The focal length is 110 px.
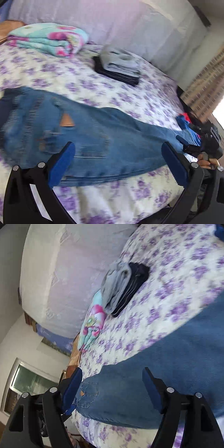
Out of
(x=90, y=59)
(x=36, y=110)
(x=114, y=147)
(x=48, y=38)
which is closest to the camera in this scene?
(x=36, y=110)

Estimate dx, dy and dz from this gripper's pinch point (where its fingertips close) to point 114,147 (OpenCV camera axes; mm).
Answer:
(-2, 32, 69)

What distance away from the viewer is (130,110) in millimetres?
382

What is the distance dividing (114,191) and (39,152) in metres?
0.135

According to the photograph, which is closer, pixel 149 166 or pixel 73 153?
pixel 73 153

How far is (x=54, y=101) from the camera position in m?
0.155

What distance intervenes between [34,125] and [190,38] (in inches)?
55.80

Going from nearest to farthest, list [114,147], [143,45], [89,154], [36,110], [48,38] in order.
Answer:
[36,110] < [89,154] < [114,147] < [48,38] < [143,45]

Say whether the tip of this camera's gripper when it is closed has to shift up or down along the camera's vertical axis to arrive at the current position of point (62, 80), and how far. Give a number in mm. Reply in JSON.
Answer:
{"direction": "up", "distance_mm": 128}

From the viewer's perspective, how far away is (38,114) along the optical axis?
121 millimetres

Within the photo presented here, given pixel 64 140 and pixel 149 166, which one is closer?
pixel 64 140

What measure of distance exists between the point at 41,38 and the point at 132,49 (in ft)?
2.327

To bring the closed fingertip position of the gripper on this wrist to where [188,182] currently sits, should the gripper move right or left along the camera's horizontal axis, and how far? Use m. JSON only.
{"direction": "right", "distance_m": 0.046}

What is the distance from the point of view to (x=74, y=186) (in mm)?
123

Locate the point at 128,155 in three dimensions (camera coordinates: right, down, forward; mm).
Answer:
(32, 88, 201)

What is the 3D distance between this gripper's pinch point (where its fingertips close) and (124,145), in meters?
0.098

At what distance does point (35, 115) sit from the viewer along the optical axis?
0.118 meters

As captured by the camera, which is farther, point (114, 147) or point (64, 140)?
point (114, 147)

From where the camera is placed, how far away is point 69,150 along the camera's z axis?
0.305 ft

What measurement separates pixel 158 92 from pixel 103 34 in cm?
67.8

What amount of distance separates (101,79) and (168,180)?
45.3 centimetres

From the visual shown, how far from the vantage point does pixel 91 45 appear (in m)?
0.706

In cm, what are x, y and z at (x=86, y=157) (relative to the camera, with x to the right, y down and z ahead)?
(-3.8, 6.7, 14.4)

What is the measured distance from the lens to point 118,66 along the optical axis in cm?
50.0

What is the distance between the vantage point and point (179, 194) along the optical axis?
18.4cm

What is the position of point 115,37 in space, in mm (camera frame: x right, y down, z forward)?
(21, -613, 717)

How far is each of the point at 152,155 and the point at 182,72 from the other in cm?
119.4
